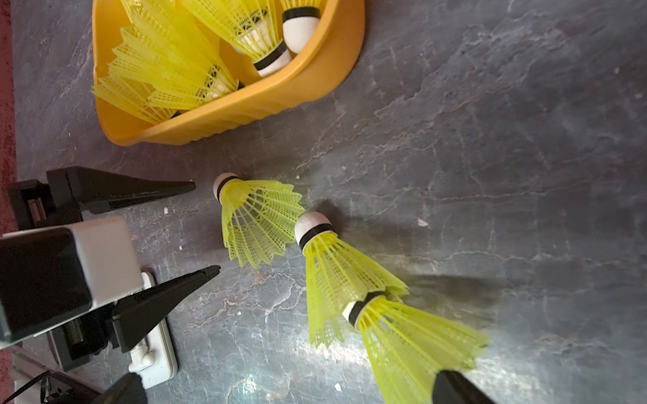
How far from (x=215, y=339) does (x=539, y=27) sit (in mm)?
314

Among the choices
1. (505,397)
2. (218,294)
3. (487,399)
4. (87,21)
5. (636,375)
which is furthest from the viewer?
(87,21)

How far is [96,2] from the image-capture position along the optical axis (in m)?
0.27

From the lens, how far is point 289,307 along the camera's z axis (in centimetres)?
23.9

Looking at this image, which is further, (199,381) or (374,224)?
(199,381)

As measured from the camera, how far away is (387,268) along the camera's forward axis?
206 millimetres

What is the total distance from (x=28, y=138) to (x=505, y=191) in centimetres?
72.3

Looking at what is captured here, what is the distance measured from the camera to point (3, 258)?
0.10 m

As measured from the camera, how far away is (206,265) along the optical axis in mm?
283

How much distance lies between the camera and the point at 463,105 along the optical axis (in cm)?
19.0

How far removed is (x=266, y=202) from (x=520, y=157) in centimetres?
16.3

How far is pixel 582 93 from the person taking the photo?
0.551ft

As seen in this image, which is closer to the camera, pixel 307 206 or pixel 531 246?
pixel 531 246

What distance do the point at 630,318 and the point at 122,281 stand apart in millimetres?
229

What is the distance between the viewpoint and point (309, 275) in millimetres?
199

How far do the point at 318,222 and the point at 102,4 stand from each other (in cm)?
27.8

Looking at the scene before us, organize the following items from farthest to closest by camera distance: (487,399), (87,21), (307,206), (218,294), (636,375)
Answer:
1. (87,21)
2. (218,294)
3. (307,206)
4. (636,375)
5. (487,399)

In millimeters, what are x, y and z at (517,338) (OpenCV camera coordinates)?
(103, 69, 174)

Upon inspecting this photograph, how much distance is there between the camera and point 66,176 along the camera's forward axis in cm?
16.1

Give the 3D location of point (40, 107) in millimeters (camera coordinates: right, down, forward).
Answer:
(-487, -152, 474)

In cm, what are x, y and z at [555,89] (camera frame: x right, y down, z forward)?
(11.6, -5.2, 17.3)

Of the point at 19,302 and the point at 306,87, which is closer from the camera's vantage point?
the point at 19,302
